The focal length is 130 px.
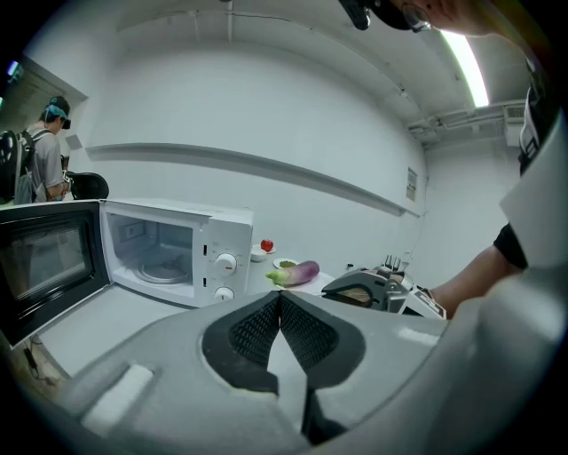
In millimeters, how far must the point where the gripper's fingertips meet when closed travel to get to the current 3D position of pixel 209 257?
192

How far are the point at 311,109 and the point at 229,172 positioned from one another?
1.137 metres

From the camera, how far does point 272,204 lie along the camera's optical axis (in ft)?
4.670

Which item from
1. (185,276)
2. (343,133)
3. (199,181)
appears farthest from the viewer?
(343,133)

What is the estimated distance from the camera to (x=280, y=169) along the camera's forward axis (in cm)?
137.5

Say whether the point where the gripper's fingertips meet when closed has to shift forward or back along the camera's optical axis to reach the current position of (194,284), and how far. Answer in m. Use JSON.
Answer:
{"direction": "forward", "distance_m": 0.159}

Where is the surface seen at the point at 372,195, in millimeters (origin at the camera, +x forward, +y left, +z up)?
(1689, -1289, 419)

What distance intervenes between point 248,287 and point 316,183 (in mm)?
1381

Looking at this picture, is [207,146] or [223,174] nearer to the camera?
[207,146]

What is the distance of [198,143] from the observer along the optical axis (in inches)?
39.72

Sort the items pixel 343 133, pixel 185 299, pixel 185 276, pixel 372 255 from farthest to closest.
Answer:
pixel 372 255 > pixel 343 133 > pixel 185 276 > pixel 185 299

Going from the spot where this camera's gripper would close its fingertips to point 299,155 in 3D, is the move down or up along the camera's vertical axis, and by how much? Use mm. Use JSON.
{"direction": "up", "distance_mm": 763}

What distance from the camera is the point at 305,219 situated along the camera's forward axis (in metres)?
1.547

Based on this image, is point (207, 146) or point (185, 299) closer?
point (185, 299)

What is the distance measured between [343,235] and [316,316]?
6.112 feet

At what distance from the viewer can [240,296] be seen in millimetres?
258

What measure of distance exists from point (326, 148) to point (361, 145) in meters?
0.588

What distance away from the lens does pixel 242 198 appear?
4.378ft

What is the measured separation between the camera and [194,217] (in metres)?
0.245

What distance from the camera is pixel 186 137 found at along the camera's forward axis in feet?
3.168

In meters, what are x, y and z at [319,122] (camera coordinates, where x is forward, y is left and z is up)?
(1.249, -0.410, 1.144)

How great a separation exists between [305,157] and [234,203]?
865 millimetres

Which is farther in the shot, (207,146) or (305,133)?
(305,133)

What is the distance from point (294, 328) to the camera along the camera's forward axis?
8.1 cm

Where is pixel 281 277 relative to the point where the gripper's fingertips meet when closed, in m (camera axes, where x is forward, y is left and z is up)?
(0.113, 0.009, -0.037)

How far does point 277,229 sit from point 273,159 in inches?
28.87

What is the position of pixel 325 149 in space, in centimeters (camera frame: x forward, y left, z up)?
(131.9, -47.1, 82.6)
